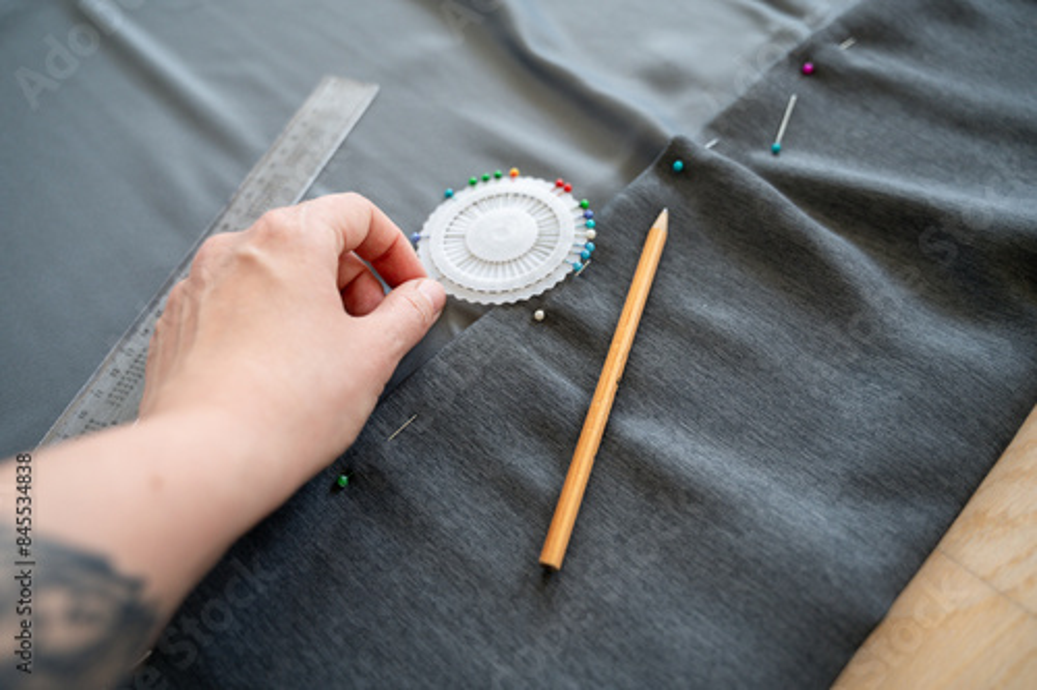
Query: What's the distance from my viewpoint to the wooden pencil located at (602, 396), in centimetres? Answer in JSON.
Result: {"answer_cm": 33}
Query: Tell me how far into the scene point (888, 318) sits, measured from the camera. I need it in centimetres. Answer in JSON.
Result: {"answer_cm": 34}
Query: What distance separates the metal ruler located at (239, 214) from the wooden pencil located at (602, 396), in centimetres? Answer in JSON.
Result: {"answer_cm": 21}
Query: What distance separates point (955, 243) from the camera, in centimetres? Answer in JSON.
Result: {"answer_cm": 36}
